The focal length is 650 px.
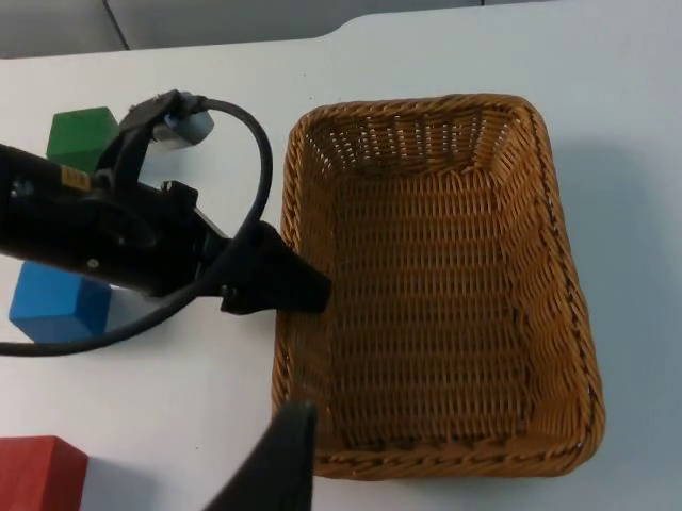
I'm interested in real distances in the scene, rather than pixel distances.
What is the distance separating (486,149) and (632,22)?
0.762ft

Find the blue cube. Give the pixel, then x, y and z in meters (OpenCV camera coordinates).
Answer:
(59,303), at (-0.204, 0.022, 0.475)

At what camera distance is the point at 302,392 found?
0.42 metres

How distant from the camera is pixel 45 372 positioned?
1.659 ft

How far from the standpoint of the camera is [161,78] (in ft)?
2.17

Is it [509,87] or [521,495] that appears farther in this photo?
[509,87]

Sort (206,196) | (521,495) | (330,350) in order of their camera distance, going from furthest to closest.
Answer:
(206,196) → (330,350) → (521,495)

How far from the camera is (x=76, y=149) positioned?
0.55 m

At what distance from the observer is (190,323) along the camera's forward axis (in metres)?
0.51

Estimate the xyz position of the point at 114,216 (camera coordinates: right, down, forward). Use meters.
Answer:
(-0.119, -0.030, 0.344)

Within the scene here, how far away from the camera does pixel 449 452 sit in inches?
15.10

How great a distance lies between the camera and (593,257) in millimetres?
508

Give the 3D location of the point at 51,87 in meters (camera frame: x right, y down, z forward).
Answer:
(-0.295, -0.191, 0.671)

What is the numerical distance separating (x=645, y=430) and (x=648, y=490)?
0.04m

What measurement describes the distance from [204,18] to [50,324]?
1.346 ft

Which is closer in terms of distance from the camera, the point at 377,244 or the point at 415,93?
the point at 377,244

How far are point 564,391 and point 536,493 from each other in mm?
72

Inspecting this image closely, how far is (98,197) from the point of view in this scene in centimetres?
34.0
